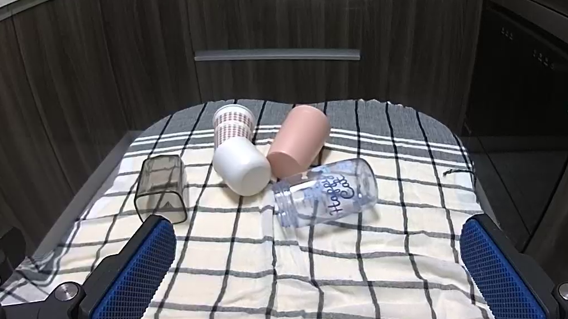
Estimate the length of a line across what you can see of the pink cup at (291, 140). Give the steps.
Actual span ≈ 6.6 cm
Edges: (278, 133), (317, 154)
Span in pixels = √((317 - 278)² + (154 - 133)²) = 44 px
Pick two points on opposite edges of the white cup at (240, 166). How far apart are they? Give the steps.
Actual span ≈ 6.5 cm
Edges: (224, 181), (259, 151)
Span in pixels = √((259 - 224)² + (181 - 151)²) = 46 px
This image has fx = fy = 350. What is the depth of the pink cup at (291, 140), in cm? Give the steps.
Depth = focal length × actual span / span in pixels = 350 × 6.6 / 44 = 52.5 cm
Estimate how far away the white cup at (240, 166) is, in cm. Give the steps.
Depth = focal length × actual span / span in pixels = 350 × 6.5 / 46 = 49.5 cm
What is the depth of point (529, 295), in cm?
6.5
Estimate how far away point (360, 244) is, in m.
0.396
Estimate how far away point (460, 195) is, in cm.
46.1
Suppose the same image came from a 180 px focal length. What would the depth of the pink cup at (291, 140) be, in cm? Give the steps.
Depth = focal length × actual span / span in pixels = 180 × 6.6 / 44 = 27.0 cm
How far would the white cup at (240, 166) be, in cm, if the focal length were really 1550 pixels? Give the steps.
Depth = focal length × actual span / span in pixels = 1550 × 6.5 / 46 = 219.0 cm
